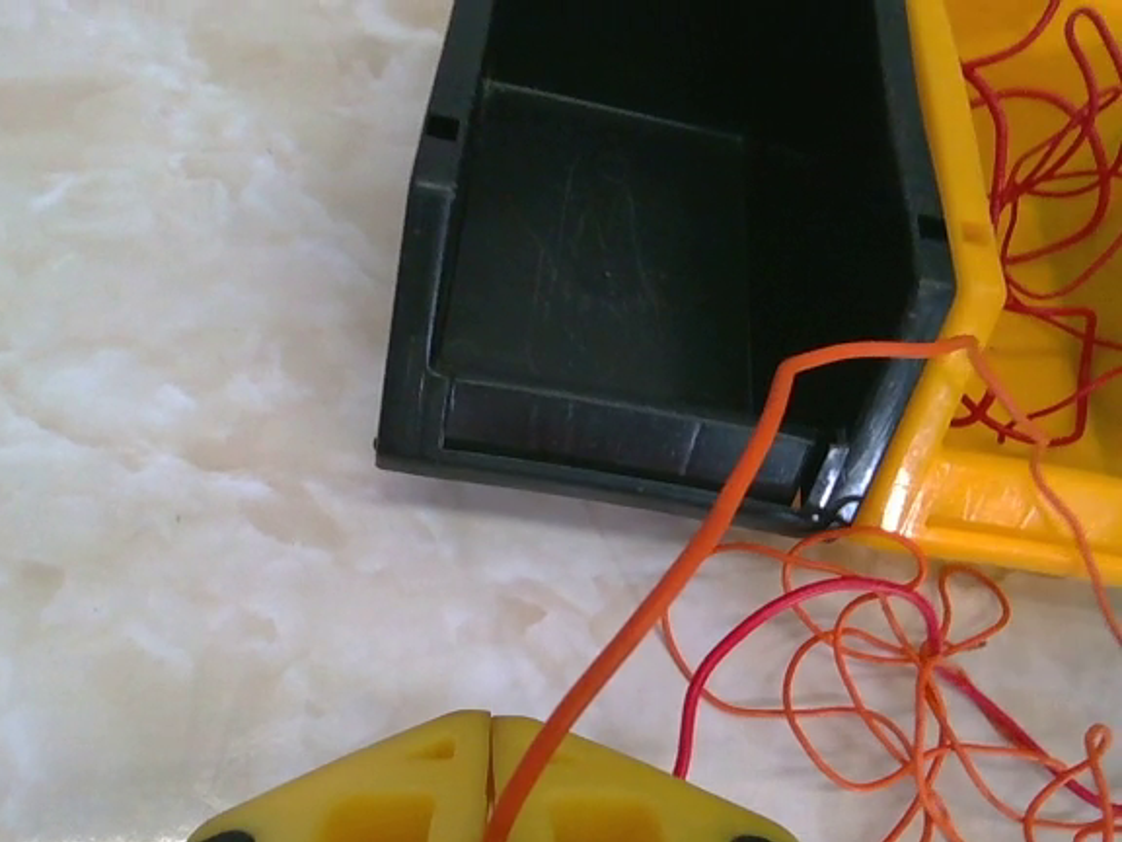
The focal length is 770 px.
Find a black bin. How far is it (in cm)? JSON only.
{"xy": [669, 195], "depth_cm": 26.9}
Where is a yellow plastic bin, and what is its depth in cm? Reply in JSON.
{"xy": [955, 488], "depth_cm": 18.7}
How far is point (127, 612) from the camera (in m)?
0.188
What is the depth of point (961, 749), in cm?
20.4
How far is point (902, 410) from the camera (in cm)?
17.7
